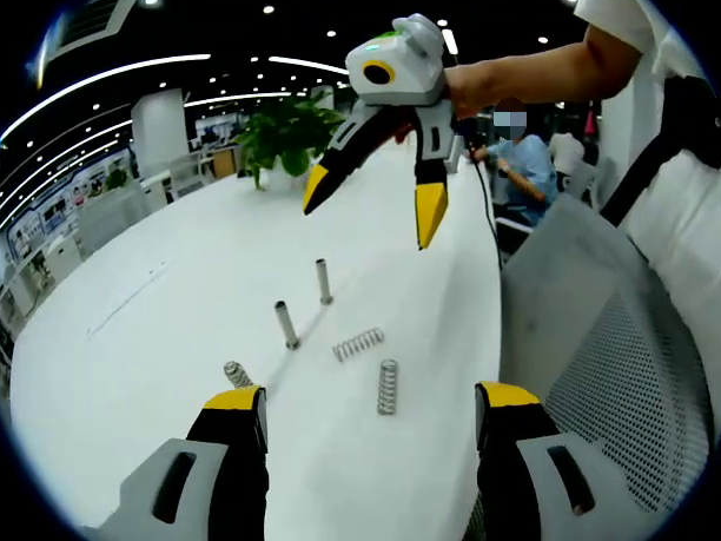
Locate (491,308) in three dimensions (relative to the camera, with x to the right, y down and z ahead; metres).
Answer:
(0.167, 0.048, 0.285)

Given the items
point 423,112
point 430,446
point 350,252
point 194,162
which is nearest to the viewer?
point 430,446

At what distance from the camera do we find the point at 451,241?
0.430 m

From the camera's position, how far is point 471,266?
0.362 meters

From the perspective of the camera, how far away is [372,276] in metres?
0.352

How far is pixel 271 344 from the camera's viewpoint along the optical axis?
10.03 inches

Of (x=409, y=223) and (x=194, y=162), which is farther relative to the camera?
(x=194, y=162)

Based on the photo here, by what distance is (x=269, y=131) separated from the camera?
0.566 m

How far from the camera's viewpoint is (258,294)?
32.8 cm

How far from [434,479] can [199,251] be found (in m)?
0.535

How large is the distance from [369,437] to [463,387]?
9.9cm

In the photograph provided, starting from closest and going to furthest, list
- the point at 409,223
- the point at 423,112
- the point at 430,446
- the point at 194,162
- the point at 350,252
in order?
the point at 430,446 < the point at 423,112 < the point at 350,252 < the point at 409,223 < the point at 194,162

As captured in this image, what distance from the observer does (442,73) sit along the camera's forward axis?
15.9 cm

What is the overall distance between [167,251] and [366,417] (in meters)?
0.557

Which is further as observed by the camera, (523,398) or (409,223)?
(409,223)

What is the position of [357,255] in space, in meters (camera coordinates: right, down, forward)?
(-0.005, -0.025, 0.401)

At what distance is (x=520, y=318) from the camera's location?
10.45 inches

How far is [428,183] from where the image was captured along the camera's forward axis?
176 millimetres

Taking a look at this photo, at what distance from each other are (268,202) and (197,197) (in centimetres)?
46.6

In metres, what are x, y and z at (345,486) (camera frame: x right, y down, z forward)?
(-0.012, 0.161, 0.135)

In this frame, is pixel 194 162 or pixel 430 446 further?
pixel 194 162

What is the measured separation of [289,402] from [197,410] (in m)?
0.101

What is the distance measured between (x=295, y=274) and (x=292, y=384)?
185 millimetres
